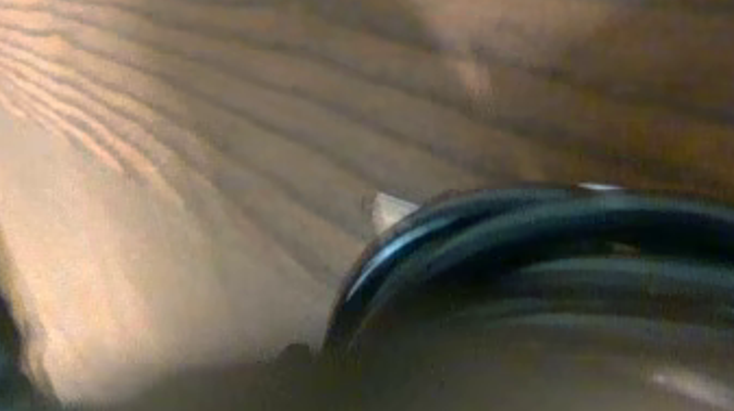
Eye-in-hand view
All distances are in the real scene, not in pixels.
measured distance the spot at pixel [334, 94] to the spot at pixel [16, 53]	300 mm
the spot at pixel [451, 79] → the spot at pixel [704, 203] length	46 mm
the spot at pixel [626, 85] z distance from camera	93 mm
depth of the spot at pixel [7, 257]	677 mm
